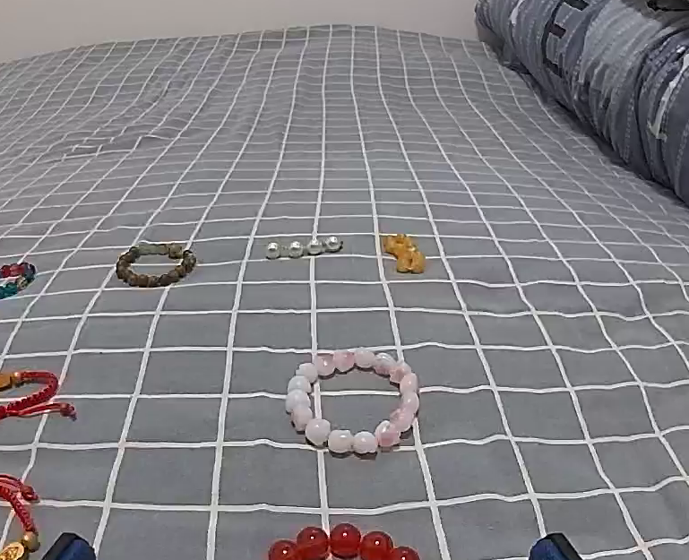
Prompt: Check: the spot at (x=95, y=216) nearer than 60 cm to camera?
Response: Yes.

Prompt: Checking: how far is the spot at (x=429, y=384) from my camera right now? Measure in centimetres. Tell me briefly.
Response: 29.3 cm or so.

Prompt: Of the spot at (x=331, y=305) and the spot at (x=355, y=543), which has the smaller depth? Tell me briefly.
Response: Looks like the spot at (x=355, y=543).

